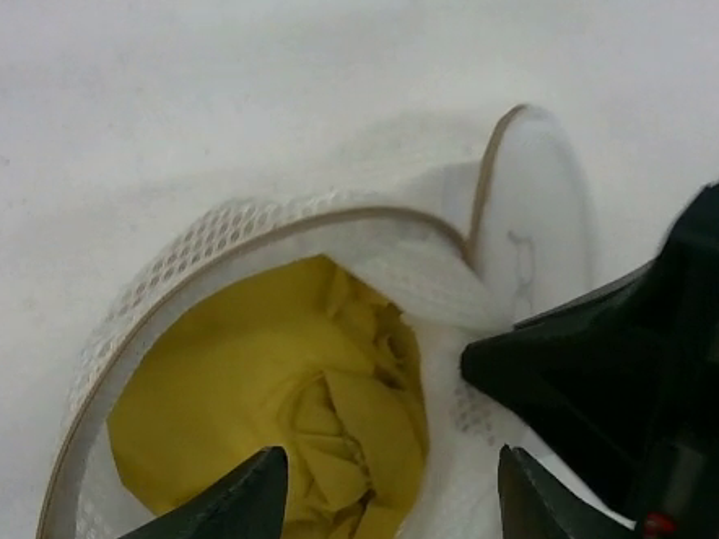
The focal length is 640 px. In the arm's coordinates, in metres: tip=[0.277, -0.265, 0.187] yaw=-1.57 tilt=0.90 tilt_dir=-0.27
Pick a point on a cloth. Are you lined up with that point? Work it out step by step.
Cloth: pixel (298, 357)
Where the gripper would land if lowered straight down: (311, 411)
Offset right in the picture ~ -0.005 m
Offset up in the picture ~ 0.025 m
Picture right, in the arm's axes = (cos(yaw), sin(yaw)) = (cos(-1.57), sin(-1.57)) = (0.001, -1.000)
Picture up, in the arm's axes = (-sin(yaw), cos(yaw)) = (1.000, 0.001)
Move = offset right * picture right + offset up * picture up = -0.005 * (0.001, -1.000) + 0.025 * (1.000, 0.001) = (0.025, 0.005) m
New position = tip + move = (0.277, -0.265) + (0.025, 0.005) = (0.302, -0.260) m
Distance to move = sqrt(0.025**2 + 0.005**2) = 0.025 m
Lined up (within 0.02 m)? 0.025 >= 0.02, so no
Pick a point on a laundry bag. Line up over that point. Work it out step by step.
Laundry bag: pixel (428, 254)
Where the gripper would land if lowered straight down: (311, 411)
Offset right in the picture ~ 0.024 m
Offset up in the picture ~ 0.058 m
Picture right, in the arm's axes = (cos(yaw), sin(yaw)) = (cos(-1.57), sin(-1.57)) = (0.001, -1.000)
Picture up, in the arm's axes = (-sin(yaw), cos(yaw)) = (1.000, 0.001)
Move = offset right * picture right + offset up * picture up = 0.024 * (0.001, -1.000) + 0.058 * (1.000, 0.001) = (0.058, -0.024) m
New position = tip + move = (0.277, -0.265) + (0.058, -0.024) = (0.335, -0.289) m
Distance to move = sqrt(0.058**2 + (-0.024)**2) = 0.063 m
Already lined up (within 0.02 m)? 0.063 >= 0.02, so no
